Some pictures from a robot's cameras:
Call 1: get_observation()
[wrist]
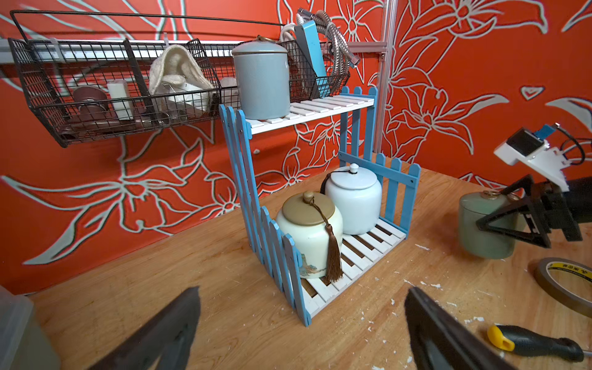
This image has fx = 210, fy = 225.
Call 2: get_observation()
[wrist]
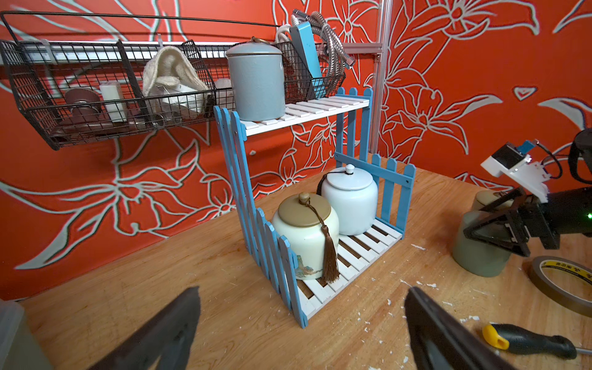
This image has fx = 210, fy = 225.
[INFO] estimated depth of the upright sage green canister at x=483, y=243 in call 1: 14.2 in
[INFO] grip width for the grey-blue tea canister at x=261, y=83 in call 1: 2.9 in
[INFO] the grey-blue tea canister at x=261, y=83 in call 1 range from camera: 11.1 in
